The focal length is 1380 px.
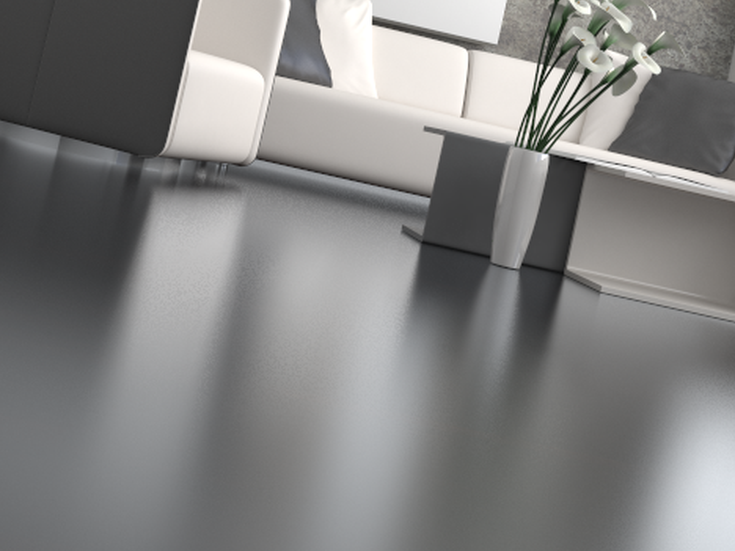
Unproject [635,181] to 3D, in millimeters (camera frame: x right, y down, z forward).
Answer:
(736, -264, 3907)

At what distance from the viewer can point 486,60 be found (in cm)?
603

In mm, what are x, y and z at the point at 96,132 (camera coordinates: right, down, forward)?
(-789, -408, 3992)

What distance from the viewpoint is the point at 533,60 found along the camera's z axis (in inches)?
320

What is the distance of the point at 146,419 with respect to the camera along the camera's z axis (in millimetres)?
1232

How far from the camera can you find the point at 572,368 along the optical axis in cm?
218

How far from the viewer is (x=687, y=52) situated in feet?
27.1

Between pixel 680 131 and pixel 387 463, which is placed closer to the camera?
pixel 387 463

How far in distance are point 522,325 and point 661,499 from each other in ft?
3.68

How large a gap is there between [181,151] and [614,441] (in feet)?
8.52

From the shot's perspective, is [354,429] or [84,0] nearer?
[354,429]

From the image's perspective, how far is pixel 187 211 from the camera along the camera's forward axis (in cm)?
318

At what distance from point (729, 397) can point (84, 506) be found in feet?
4.94

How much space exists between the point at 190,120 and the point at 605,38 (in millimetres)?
1223

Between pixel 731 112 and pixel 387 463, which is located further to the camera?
pixel 731 112

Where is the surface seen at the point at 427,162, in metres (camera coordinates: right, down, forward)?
(0.23, -0.43, 5.38)

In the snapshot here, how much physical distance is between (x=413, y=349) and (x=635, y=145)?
4.06 metres

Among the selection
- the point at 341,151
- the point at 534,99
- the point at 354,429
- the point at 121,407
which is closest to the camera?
the point at 121,407

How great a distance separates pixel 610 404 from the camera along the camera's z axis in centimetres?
193

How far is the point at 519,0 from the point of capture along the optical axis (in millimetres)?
8075

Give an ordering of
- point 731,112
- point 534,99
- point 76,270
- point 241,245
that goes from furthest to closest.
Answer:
point 731,112, point 534,99, point 241,245, point 76,270

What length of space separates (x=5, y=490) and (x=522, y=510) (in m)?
0.48

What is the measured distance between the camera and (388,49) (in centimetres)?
592
